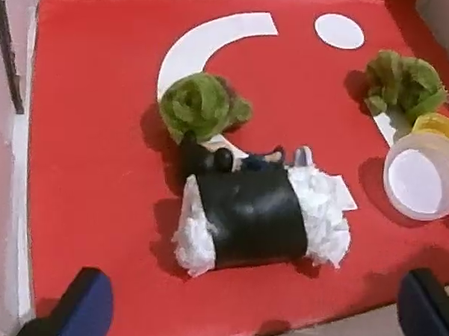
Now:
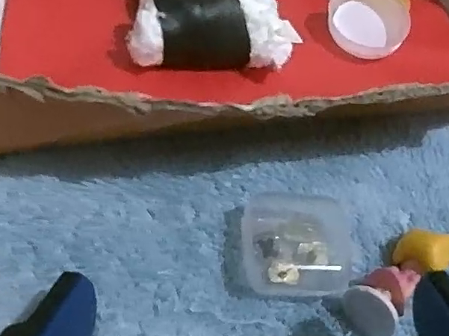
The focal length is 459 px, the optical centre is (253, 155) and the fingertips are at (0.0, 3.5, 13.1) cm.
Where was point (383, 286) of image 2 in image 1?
out of view
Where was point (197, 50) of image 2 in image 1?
[250, 255]
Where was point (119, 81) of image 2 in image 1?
[166, 290]
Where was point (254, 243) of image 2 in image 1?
out of view
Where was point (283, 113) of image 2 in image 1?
out of view
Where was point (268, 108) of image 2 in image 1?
out of view
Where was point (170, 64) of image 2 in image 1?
[221, 267]
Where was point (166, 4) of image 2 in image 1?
[216, 207]
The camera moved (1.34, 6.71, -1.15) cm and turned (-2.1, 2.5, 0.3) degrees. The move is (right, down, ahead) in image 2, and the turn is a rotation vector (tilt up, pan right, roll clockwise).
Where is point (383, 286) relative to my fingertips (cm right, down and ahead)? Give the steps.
Same point in image 1: out of view, so can't triangulate
Estimated depth ≈ 13.8 cm
Right of the camera ≈ 4.1 cm
Down from the camera ≈ 4.2 cm
From the fingertips = (right, down, depth) - fingertips = (4.1, 4.2, 13.8) - (0.0, 3.5, 13.1) = (4.1, 0.7, 0.7) cm
Between the fingers? maybe
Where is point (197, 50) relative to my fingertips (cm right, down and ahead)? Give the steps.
Same point in image 1: (250, 255)
Lens distortion: small
Corrected for the turn = (250, 255) rotated by (2.1, -2.5, -0.3) degrees = (231, 238)
Shift in y = 238 - 50 = 188 px
Pixels from centre = 238 - 155 = 83 px
Depth = (focal length × move down - pixels from centre × move ahead) / shift = (459 × 6.71 - 83 × (-1.15)) / 188 = (3079.89 - (-95.45)) / 188 = 3175.34 / 188 = 16.9 cm
Right of the camera = (x - centre x) × depth / focal length = (197 - 253) × 16.9 / 459 = -2.1 cm
Down from the camera = (y - centre y) × depth / focal length = (50 - 155) × 16.9 / 459 = -3.9 cm
From the fingertips = (right, down, depth) - fingertips = (-2.1, -3.9, 16.9) - (0.0, 3.5, 13.1) = (-2.1, -7.4, 3.8) cm
Between the fingers? no
